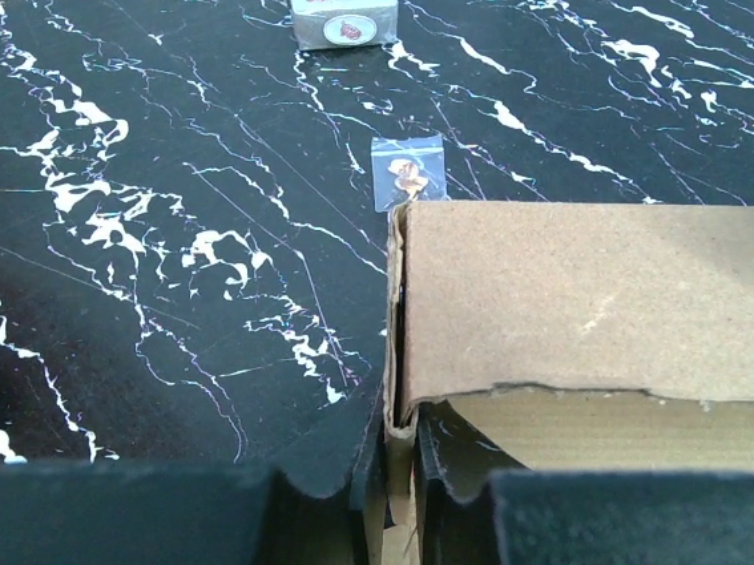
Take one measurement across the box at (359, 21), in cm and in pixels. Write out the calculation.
Real size ≈ 6.8 cm
Opposite edges: (293, 21), (396, 21)
Size in pixels = 396 − 293 = 103 px
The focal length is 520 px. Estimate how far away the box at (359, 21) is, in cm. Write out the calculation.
Depth = focal length × real size / size in pixels = 520 × 6.8 / 103 = 34.3 cm
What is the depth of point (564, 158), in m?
0.296
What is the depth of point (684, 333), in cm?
9.2
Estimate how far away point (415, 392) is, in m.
0.084
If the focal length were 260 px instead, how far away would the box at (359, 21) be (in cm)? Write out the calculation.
Depth = focal length × real size / size in pixels = 260 × 6.8 / 103 = 17.2 cm
